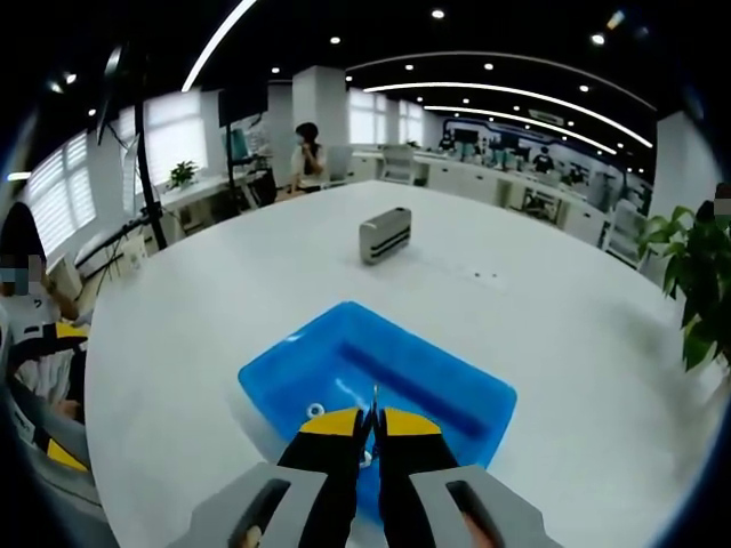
1. I'm checking: point (524, 432) further than 2 in from the camera? Return a boolean.
True
2. At what distance from the camera does the container at (457, 394) appear (inches)?
6.6
3. Is point (302, 272) nearer to the camera than point (391, 178), or the other way round?
point (302, 272)
4. So which is further, point (433, 484) or point (425, 401)?
point (425, 401)
5. how about point (484, 308), is it farther than 25 in from the camera
Return a boolean.
False
6. Give me the depth of point (290, 194). (Unit: inches)
78.1
